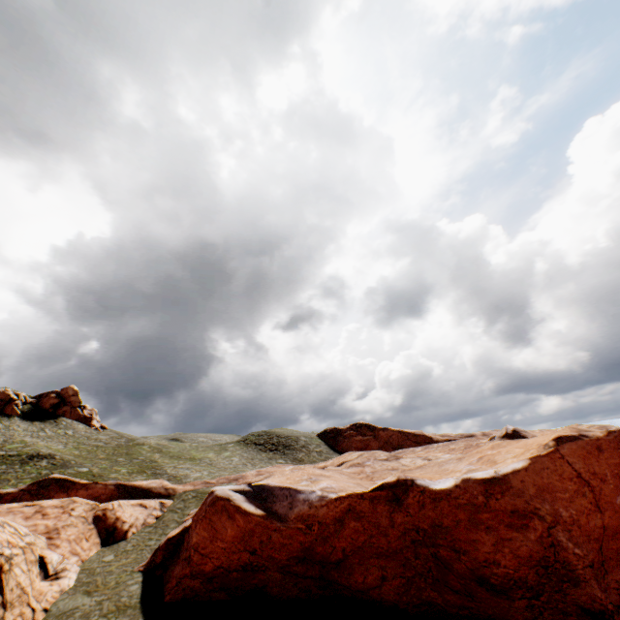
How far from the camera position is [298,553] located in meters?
16.6

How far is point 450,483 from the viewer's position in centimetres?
1543

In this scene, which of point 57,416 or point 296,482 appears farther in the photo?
point 57,416

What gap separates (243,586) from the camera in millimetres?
17234

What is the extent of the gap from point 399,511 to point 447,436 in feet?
178

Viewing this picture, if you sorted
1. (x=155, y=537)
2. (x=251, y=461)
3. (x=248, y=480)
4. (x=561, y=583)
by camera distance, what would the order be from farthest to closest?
(x=251, y=461), (x=155, y=537), (x=248, y=480), (x=561, y=583)

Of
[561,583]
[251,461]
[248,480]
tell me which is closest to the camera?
[561,583]

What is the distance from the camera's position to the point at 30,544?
17.4 m

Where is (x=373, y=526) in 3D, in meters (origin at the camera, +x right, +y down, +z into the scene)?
(3.33, 11.37, 16.28)

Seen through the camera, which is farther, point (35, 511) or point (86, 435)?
point (86, 435)

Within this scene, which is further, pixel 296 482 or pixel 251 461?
pixel 251 461

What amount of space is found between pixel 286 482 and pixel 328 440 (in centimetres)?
4821

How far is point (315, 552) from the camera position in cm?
1633

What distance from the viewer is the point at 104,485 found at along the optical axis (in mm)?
29438

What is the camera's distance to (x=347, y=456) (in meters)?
29.8

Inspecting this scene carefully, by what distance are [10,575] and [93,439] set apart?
46416 millimetres

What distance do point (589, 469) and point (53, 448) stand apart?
61.6 meters

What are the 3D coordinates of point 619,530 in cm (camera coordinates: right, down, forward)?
(1487, 1059, 1489)

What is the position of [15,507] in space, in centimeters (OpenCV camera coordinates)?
(-2174, 1453, 2284)

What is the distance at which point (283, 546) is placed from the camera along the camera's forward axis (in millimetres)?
16625

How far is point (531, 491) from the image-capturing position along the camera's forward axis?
14.6 metres

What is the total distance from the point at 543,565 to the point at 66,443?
2458 inches

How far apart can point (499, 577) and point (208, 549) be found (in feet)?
48.7
